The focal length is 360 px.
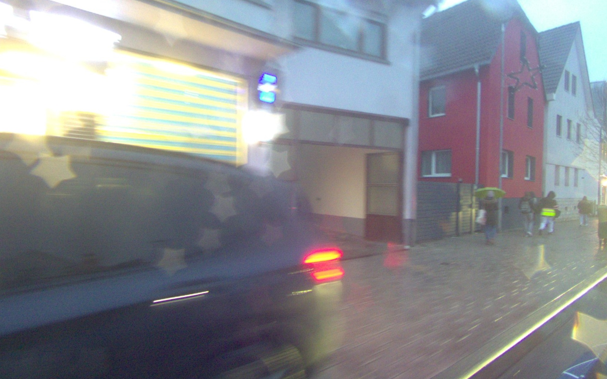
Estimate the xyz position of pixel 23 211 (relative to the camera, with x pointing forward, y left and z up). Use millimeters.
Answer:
(1250, 1012, -75)

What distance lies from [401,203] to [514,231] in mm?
7147

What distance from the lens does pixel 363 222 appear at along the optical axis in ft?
38.9

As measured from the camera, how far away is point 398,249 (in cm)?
958

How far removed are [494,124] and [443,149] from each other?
7.29 ft

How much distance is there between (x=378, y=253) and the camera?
8.61 metres

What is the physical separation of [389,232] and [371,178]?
168 cm

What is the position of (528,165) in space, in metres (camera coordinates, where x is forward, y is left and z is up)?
(17.89, -10.91, 1.13)

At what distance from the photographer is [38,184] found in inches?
51.7

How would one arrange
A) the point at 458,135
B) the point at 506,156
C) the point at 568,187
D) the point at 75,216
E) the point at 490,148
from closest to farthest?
the point at 75,216, the point at 490,148, the point at 458,135, the point at 506,156, the point at 568,187

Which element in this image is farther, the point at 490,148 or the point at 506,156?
the point at 506,156

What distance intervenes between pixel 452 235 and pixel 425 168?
5138 mm

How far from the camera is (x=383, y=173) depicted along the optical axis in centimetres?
1092

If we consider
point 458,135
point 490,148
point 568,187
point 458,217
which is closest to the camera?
point 458,217

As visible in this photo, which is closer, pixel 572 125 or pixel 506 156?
pixel 506 156

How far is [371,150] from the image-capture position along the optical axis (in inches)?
456

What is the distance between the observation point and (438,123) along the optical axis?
53.2 ft

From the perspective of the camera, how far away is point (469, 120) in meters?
15.1

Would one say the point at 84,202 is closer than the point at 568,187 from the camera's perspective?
Yes

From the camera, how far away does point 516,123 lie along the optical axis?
1653cm

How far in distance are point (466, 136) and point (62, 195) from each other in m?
15.9

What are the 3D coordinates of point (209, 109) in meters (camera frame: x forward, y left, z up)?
(6.26, 1.67, 1.35)

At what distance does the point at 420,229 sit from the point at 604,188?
27.2m
